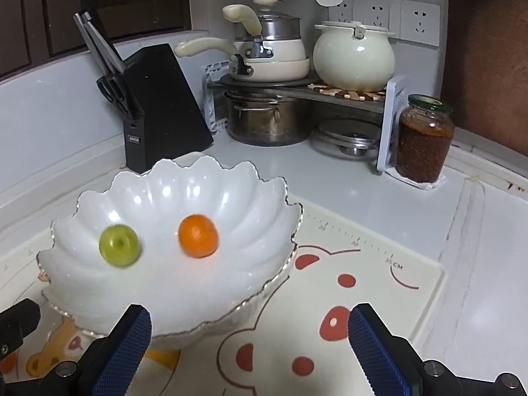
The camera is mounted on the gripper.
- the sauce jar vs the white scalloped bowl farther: the sauce jar
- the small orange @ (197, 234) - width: 4.4 centimeters
